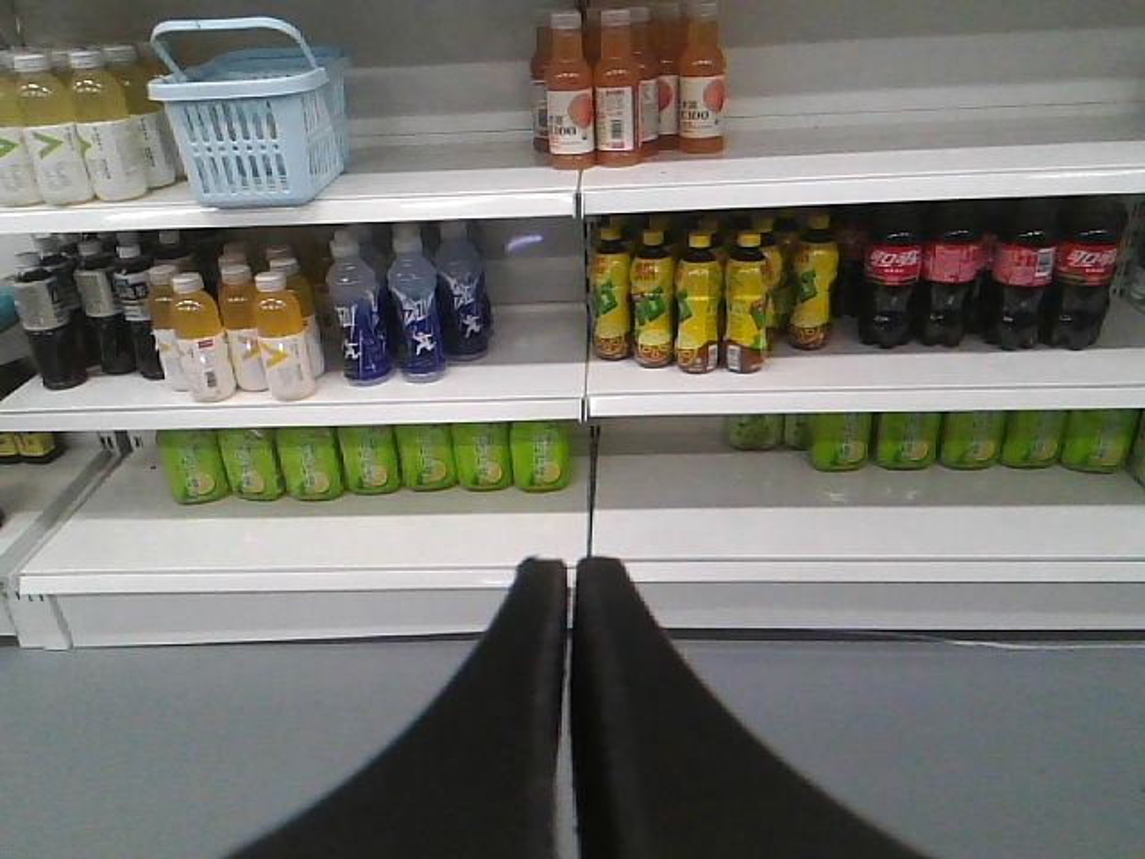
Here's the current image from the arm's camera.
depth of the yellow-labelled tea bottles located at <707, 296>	126 centimeters
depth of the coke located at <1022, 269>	127 centimeters
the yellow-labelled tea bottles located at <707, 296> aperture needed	6 centimeters
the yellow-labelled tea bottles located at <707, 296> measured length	21 centimeters
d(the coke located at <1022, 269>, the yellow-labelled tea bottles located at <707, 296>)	45 centimeters
